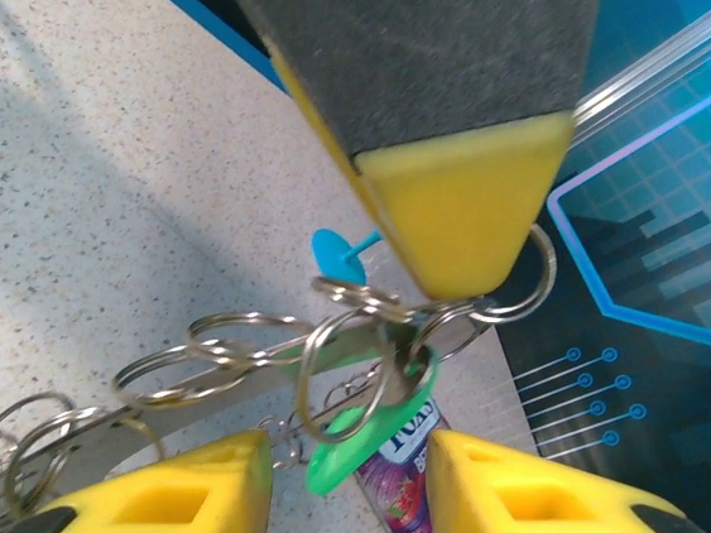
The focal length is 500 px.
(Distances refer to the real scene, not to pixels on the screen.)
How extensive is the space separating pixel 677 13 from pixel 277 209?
61.0 centimetres

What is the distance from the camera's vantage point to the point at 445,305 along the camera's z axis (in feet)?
0.324

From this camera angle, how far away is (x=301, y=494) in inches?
11.89

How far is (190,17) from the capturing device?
52.1 centimetres

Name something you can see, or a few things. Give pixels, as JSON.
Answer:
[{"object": "bright green-headed key", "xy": [373, 442]}]

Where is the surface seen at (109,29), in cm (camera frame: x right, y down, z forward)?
(-19.9, -19.1, 39.2)

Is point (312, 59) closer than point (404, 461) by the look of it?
Yes

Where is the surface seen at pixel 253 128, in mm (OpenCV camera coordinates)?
(-102, -137, 490)

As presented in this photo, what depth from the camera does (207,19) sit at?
552 millimetres

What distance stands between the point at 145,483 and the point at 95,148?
0.304 meters

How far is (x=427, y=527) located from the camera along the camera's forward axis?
0.337 m

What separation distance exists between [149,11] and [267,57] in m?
0.190

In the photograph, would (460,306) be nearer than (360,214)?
Yes

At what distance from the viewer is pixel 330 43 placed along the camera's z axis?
66 millimetres

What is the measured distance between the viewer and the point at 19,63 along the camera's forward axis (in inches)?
11.97

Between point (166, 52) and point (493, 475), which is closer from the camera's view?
point (493, 475)

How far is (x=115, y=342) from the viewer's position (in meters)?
0.258

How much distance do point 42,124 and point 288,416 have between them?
0.239 m
